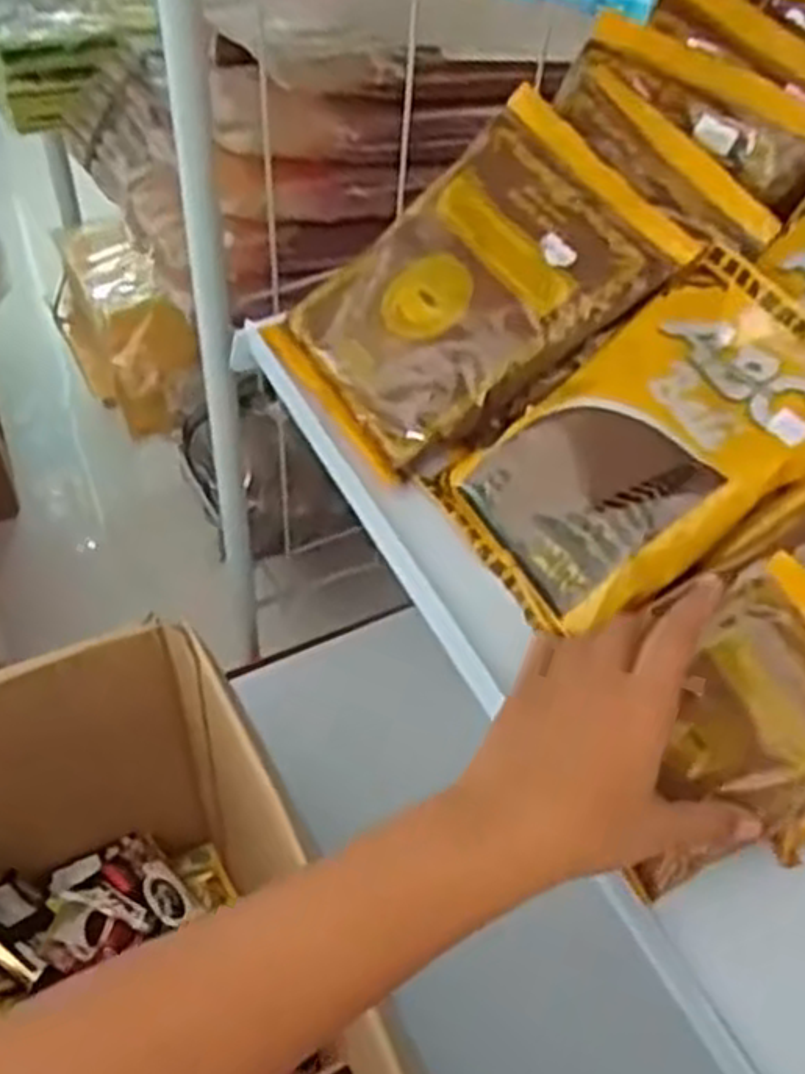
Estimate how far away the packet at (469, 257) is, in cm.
56.0
